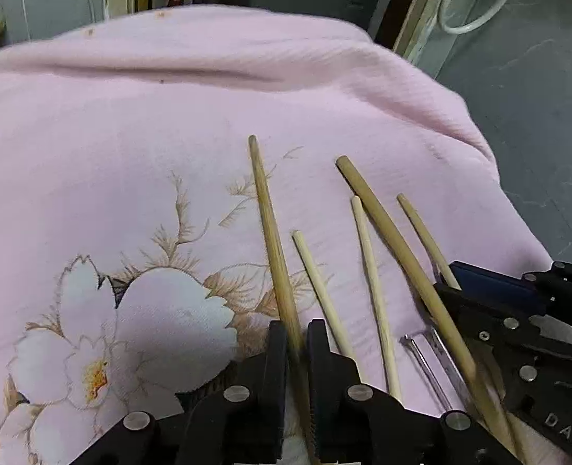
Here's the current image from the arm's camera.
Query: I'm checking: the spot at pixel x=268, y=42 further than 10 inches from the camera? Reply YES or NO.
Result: NO
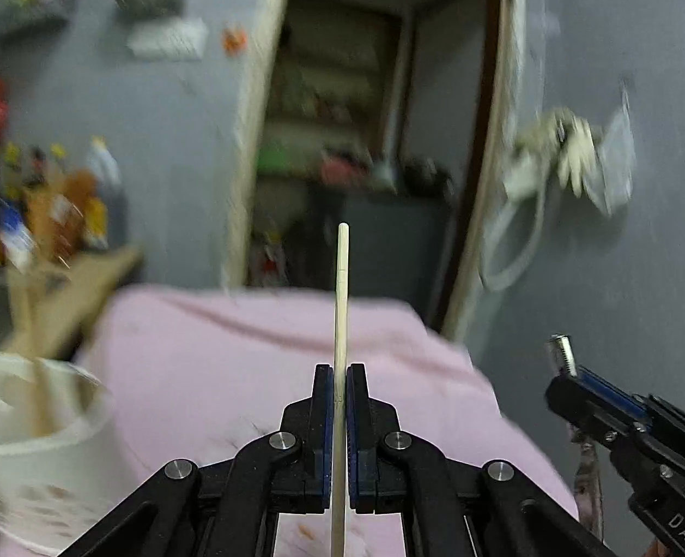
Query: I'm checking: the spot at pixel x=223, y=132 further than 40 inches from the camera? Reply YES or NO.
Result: NO
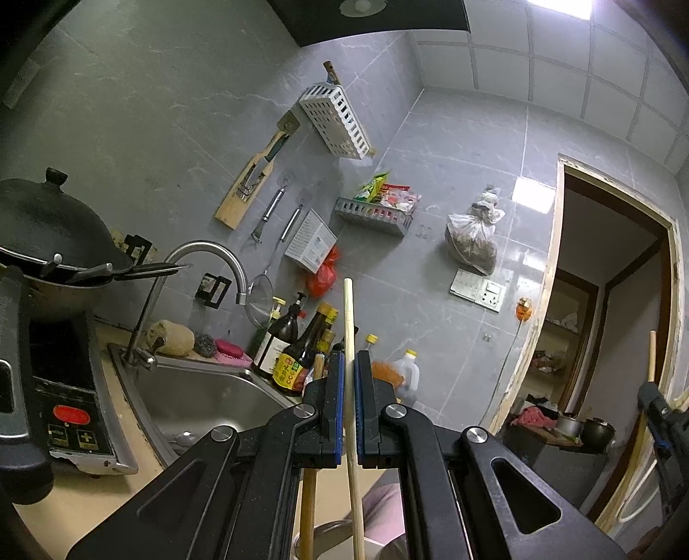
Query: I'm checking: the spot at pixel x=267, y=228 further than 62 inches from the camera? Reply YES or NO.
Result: NO
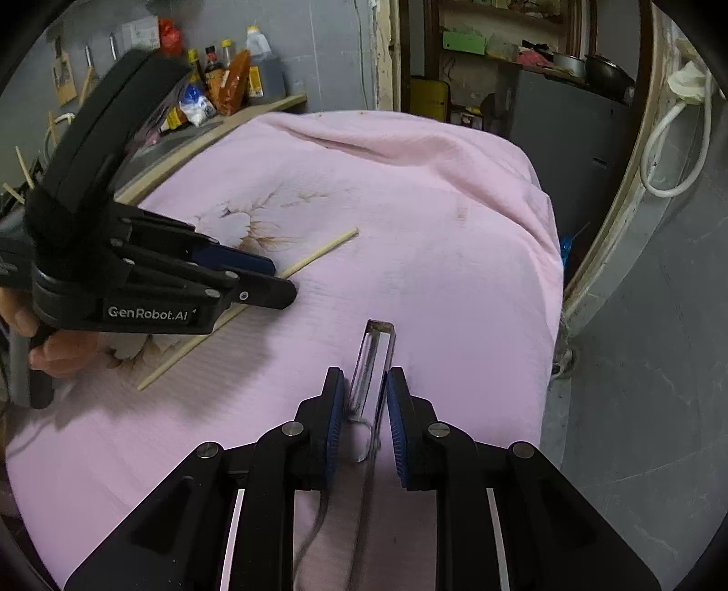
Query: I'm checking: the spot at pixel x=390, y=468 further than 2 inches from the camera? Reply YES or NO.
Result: YES
